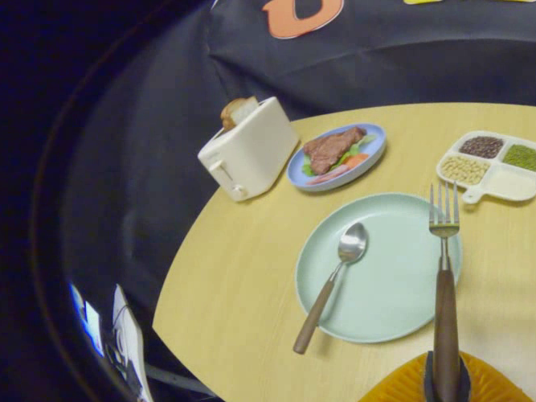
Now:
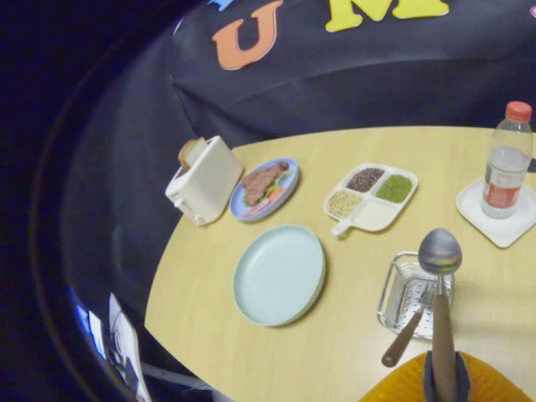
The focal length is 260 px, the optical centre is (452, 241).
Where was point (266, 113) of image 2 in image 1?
[323, 86]
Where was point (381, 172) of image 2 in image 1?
[500, 141]
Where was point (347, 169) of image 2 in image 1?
[454, 136]
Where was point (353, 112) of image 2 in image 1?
[433, 87]
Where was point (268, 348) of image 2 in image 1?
[361, 368]
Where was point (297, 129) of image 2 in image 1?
[361, 105]
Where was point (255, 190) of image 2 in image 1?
[324, 155]
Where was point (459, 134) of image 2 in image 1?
out of view
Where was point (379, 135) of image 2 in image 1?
[474, 109]
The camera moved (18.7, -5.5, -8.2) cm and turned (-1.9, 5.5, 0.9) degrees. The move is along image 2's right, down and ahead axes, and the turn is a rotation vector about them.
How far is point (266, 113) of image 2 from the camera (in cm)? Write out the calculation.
In image 1: (323, 86)
Lens distortion: too large to triangulate
Depth by eye ≈ 60.9 cm
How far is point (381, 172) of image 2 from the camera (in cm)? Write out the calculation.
In image 1: (500, 141)
Lens distortion: too large to triangulate
Depth by eye ≈ 50.4 cm
